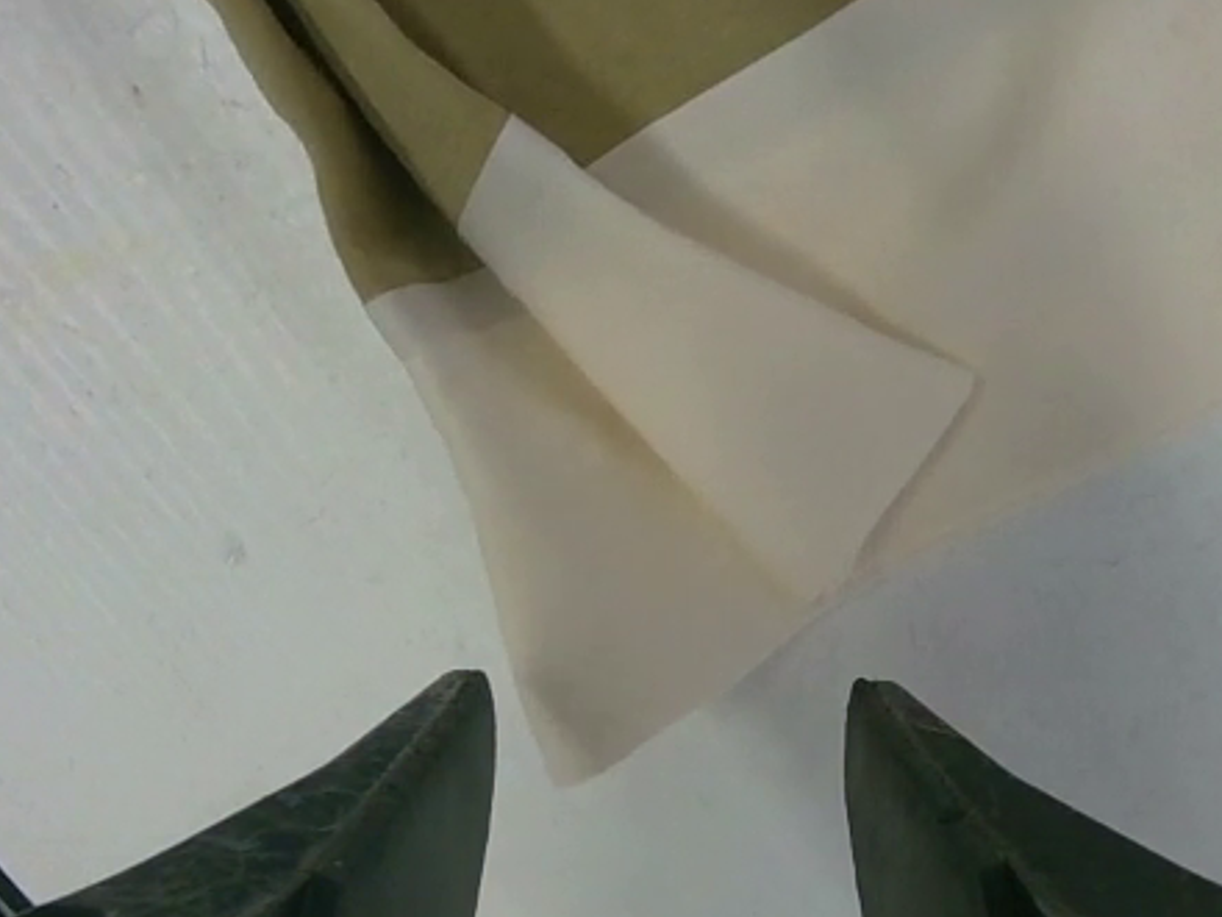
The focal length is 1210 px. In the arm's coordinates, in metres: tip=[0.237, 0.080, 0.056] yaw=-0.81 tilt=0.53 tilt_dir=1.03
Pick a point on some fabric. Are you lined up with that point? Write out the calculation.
Fabric: at (848, 195)
Where the gripper would land: (715, 569)
Error right in the image ≈ 0.018 m
Error up in the image ≈ 0.058 m
Image right, in the arm's axes = (cos(yaw), sin(yaw)) = (cos(-0.81), sin(-0.81)) = (0.689, -0.724)
Image up, in the arm's axes = (-sin(yaw), cos(yaw)) = (0.724, 0.689)
Move = error right · image right + error up · image up = 0.018 · (0.689, -0.724) + 0.058 · (0.724, 0.689) = (0.054, 0.027) m
Goal = tip + move = (0.237, 0.080) + (0.054, 0.027) = (0.291, 0.107) m
Length of the move = √(0.054² + 0.027²) = 0.060 m
Lined up (within 0.02 m)? 0.060 ≥ 0.02, so no
